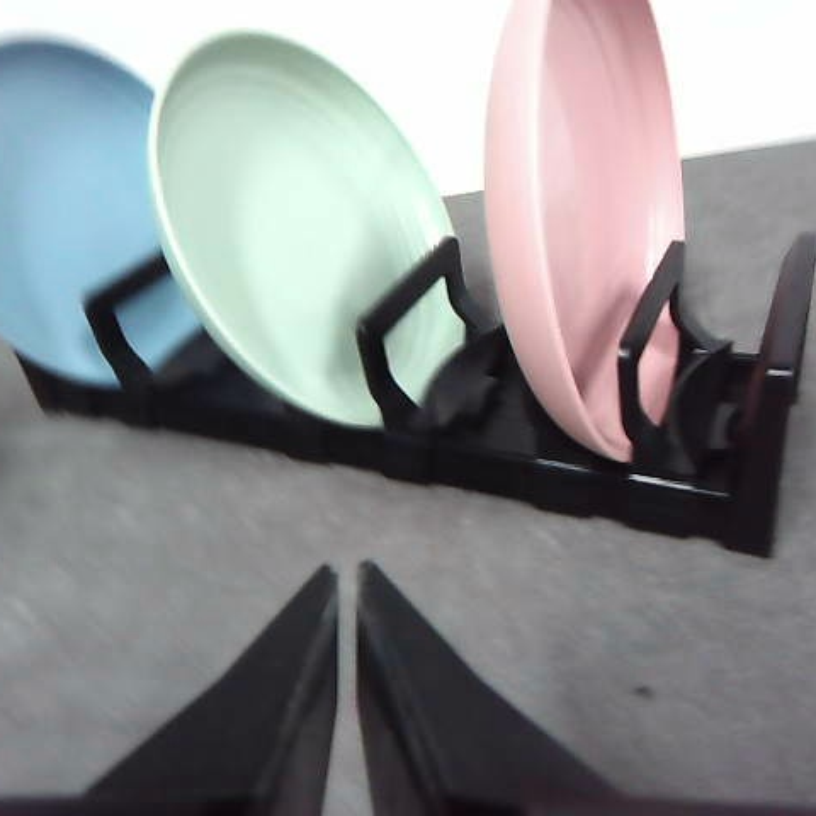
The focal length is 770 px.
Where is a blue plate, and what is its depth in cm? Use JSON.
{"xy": [26, 189], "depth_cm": 44.2}
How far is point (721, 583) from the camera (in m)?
0.277
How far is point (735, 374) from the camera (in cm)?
36.7
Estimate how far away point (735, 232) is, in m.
0.523
